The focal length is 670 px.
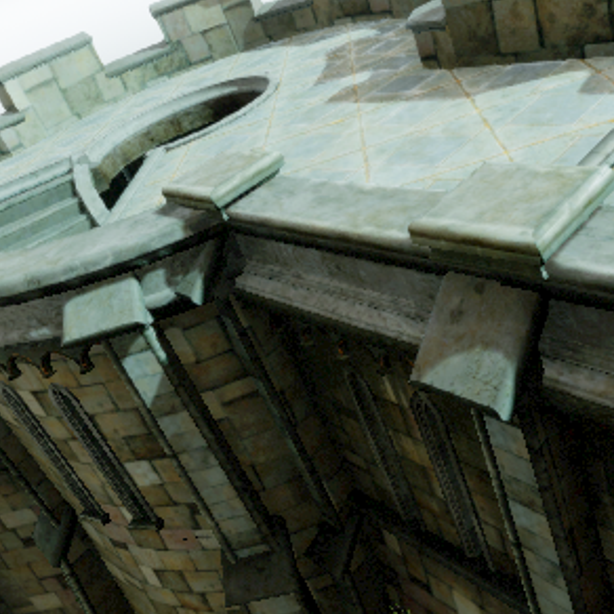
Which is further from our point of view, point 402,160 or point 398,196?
point 402,160

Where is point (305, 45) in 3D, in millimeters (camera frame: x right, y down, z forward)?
(-12, -5161, 12829)

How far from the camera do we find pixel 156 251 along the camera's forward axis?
6.78 m

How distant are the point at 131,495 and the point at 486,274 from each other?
683 centimetres

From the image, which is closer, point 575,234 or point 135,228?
point 575,234

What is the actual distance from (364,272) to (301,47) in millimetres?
8672

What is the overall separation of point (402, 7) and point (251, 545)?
9129 mm

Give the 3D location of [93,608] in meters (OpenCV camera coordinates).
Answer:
(-3.51, 4.93, 11.69)

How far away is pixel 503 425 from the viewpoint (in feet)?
16.0

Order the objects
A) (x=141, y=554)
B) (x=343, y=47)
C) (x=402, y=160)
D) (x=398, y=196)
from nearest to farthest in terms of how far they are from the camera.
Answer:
(x=398, y=196) < (x=402, y=160) < (x=141, y=554) < (x=343, y=47)

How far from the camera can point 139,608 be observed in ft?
39.1

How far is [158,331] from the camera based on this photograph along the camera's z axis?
24.8ft

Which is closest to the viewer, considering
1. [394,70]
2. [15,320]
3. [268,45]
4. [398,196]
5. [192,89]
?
[398,196]

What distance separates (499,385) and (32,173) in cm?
951

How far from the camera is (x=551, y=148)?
5.43 meters

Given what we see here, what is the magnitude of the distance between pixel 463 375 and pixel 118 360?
4.39m

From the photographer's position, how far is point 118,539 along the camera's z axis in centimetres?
1043

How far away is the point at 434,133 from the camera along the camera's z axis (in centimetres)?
662

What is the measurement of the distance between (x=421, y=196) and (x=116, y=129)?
856 cm

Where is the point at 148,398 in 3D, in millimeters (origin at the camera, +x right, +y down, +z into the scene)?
(-1786, 1001, 7794)

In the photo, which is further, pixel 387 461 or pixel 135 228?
pixel 387 461

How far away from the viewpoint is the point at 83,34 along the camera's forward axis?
1428 cm

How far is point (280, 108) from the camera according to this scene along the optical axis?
9.49 metres
